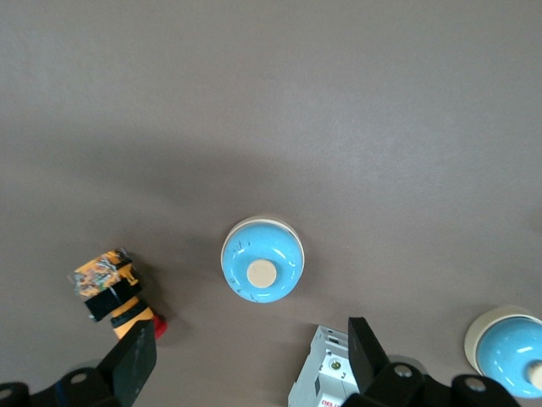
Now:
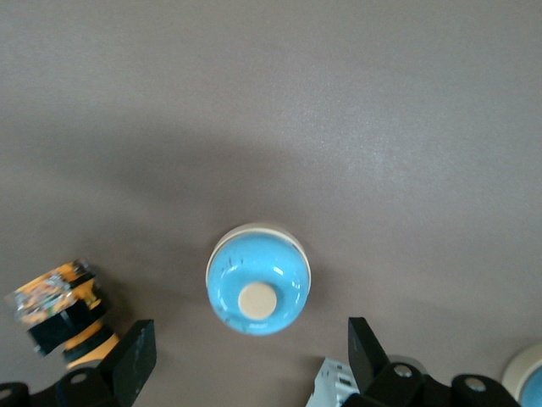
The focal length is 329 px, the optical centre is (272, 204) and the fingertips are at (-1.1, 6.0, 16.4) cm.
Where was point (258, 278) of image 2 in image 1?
[262, 257]
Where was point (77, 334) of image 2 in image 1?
[121, 305]
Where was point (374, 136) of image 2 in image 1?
[352, 143]
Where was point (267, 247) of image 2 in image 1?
[268, 233]
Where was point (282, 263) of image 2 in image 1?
[280, 245]
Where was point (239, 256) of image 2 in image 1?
[246, 240]
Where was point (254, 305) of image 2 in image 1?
[259, 277]
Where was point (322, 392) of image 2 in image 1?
[316, 350]
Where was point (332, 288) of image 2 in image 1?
[322, 266]
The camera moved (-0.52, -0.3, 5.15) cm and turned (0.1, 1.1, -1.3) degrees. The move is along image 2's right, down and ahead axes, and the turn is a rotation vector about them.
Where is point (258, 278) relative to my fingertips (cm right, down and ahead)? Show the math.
Same point in image 1: (262, 257)
Lens distortion: small
Corrected for the turn = (262, 257) rotated by (-0.1, -1.1, 1.3) degrees = (254, 257)
Shift in y = 257 - 278 = -21 px
Pixels from centre = 257 - 204 = 53 px
Depth = (focal length * move down - pixels from centre * move ahead) / shift = (329 * (-0.3) - 53 * 5.15) / (-21) = (-98.7 - 272.95) / (-21) = -371.65 / (-21) = 17.7 cm
Right of the camera = (x - centre x) * depth / focal length = (258 - 272) * 17.7 / 329 = -0.8 cm
Down from the camera = (y - centre y) * depth / focal length = (278 - 204) * 17.7 / 329 = 4.0 cm
From the fingertips = (right, down, depth) - fingertips = (-0.8, 4.0, 17.7) - (-1.1, 6.0, 16.4) = (0.3, -2.0, 1.3) cm
If I closed now, would that point be between the fingertips? no
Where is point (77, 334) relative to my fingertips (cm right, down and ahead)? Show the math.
Same point in image 1: (121, 305)
Lens distortion: small
Corrected for the turn = (121, 305) rotated by (-0.1, -1.1, 1.3) degrees = (111, 303)
Shift in x = 111 - 77 = 34 px
Pixels from centre = 111 - 272 = -161 px
Depth = (focal length * move right - pixels from centre * move ahead) / shift = (329 * (-0.52) - (-161) * 5.15) / 34 = (-171.08 - (-829.15)) / 34 = 658.07 / 34 = 19.4 cm
Right of the camera: about -11.7 cm
Down from the camera: about 7.7 cm
From the fingertips = (right, down, depth) - fingertips = (-11.7, 7.7, 19.4) - (-1.1, 6.0, 16.4) = (-10.6, 1.7, 3.0) cm
If I closed now, would that point be between the fingertips? no
